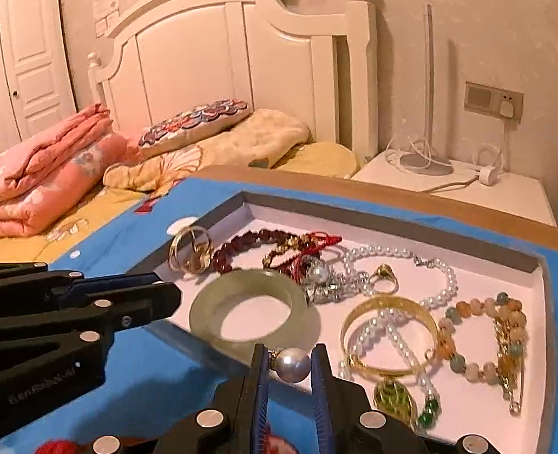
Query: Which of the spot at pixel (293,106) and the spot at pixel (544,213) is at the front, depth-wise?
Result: The spot at pixel (544,213).
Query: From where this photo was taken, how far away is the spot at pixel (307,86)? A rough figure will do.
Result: 103 cm.
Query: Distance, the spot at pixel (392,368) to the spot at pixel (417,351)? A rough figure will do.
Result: 2 cm.
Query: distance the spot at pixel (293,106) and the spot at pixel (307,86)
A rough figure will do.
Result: 10 cm.
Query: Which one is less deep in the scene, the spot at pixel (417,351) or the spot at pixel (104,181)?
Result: The spot at pixel (417,351).
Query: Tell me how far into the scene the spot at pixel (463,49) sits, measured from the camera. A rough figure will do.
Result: 75 cm.
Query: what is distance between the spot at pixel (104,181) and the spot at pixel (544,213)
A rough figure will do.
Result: 130 cm.
